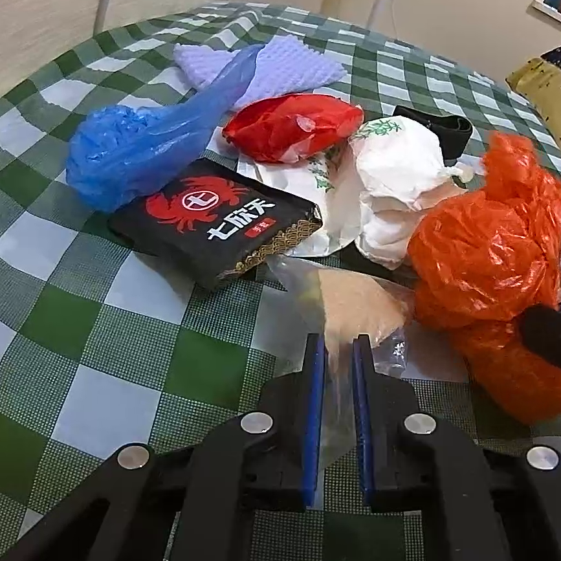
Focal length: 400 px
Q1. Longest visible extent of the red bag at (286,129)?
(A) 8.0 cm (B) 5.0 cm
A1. A

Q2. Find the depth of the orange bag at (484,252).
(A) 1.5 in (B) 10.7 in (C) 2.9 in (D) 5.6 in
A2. D

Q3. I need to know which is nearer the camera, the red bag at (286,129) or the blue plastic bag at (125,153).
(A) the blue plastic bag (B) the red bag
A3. A

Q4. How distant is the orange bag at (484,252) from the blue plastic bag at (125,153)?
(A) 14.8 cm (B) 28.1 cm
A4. A

